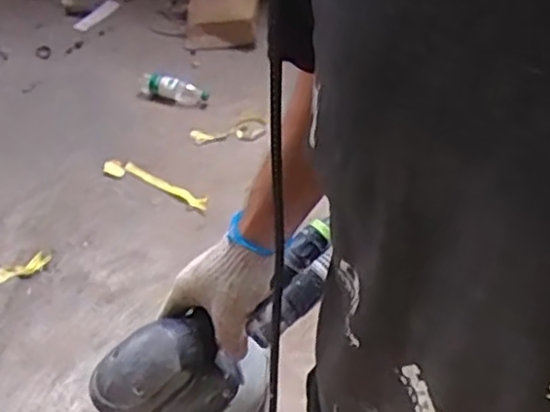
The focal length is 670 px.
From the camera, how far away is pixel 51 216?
1.44 metres

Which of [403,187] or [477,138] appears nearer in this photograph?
[477,138]

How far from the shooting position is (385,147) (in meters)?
0.25

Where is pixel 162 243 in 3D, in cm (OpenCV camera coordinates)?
(-23.7, 7.9, 139.6)

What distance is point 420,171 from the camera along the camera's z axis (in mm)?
237

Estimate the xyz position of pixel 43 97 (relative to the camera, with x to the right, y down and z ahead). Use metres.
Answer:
(-0.554, -0.260, 1.587)

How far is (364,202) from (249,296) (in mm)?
262

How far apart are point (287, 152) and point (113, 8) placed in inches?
54.53

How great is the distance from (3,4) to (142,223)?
0.81 meters

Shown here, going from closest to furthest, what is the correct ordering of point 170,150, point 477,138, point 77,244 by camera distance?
1. point 477,138
2. point 77,244
3. point 170,150

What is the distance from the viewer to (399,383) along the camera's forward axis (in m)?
0.30

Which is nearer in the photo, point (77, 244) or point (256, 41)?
point (77, 244)

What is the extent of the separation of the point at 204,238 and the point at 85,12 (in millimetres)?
732

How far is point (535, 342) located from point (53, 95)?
1547 mm

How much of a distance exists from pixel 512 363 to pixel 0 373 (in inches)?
46.68

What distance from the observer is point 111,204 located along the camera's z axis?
4.778 feet

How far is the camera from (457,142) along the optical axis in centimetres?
22.0

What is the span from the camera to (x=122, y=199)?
146.6 cm

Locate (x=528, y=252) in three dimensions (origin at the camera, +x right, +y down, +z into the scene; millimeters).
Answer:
(77, 14, 204)

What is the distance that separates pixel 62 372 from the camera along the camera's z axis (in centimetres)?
121.9

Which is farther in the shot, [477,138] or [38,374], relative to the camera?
[38,374]

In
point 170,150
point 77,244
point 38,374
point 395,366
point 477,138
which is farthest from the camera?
point 170,150

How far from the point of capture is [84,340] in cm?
125.7
